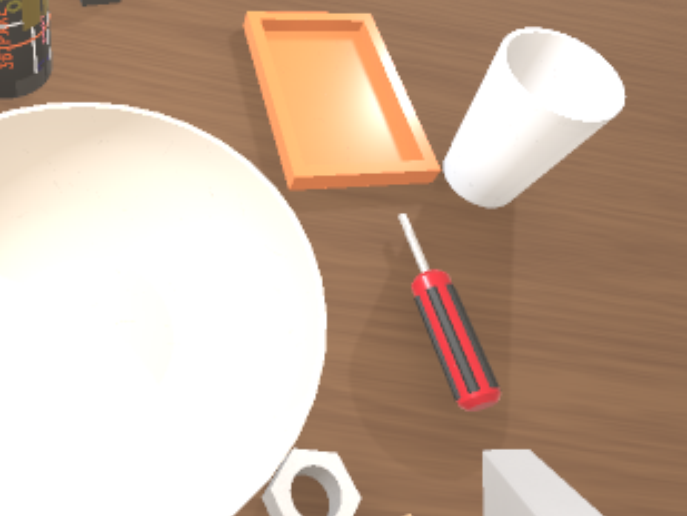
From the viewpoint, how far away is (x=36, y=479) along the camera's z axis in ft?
0.823

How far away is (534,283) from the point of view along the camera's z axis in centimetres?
38.9

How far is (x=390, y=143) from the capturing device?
406 mm

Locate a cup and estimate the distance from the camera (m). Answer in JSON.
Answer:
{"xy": [525, 127], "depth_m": 0.341}

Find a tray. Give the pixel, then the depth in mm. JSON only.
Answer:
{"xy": [336, 101], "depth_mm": 411}

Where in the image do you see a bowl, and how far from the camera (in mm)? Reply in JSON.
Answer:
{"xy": [67, 334], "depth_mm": 285}

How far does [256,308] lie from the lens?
30.4cm

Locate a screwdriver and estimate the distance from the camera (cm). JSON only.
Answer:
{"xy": [452, 334], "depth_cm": 33.1}

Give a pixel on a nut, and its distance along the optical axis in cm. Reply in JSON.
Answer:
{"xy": [334, 490], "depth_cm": 28.8}

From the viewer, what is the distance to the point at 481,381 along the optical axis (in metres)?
0.323

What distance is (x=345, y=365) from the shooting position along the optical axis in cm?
32.8

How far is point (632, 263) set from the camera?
0.420 metres
